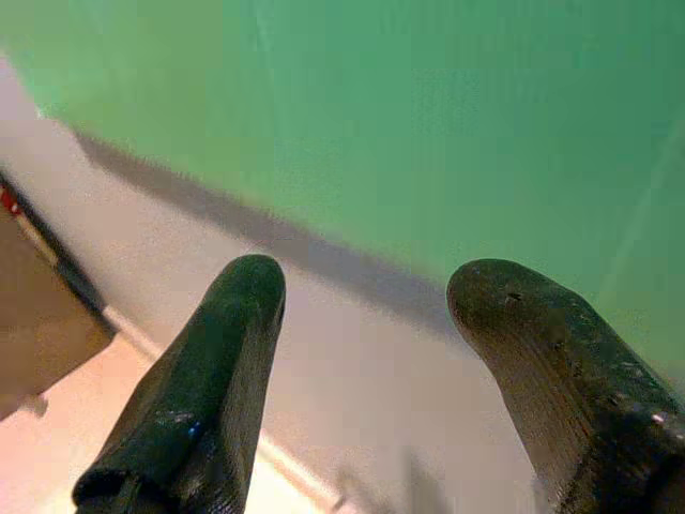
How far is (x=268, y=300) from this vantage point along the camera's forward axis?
8.9 cm

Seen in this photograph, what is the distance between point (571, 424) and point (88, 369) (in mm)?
1071

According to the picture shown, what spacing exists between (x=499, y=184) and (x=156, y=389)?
0.107m

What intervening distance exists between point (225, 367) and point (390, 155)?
105 millimetres

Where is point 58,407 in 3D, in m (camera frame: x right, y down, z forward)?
(-0.585, 0.318, 0.888)

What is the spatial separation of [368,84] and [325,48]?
19 mm

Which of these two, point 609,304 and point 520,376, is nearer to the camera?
point 520,376

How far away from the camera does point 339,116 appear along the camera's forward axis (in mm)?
153

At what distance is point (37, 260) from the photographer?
85.0cm

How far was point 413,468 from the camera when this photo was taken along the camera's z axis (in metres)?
0.362

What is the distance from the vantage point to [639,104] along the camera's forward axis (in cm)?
9.4

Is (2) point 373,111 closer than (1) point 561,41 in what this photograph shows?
No

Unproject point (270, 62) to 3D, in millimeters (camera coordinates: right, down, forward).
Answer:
(-27, -70, 160)

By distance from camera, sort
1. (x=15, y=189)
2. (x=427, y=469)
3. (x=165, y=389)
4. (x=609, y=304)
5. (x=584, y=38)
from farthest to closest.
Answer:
1. (x=15, y=189)
2. (x=427, y=469)
3. (x=609, y=304)
4. (x=584, y=38)
5. (x=165, y=389)

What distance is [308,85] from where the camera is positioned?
6.06 inches

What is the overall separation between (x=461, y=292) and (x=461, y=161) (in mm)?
54

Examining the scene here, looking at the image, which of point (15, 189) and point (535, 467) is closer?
point (535, 467)

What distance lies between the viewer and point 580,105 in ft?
0.335

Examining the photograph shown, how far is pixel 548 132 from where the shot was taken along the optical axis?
111mm

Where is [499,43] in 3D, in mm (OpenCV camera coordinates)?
(39, -52, 106)

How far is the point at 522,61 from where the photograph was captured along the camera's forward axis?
4.13 inches

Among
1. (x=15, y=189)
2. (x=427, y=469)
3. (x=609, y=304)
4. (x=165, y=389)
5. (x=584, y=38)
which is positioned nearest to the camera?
(x=165, y=389)

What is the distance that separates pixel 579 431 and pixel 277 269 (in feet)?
0.224
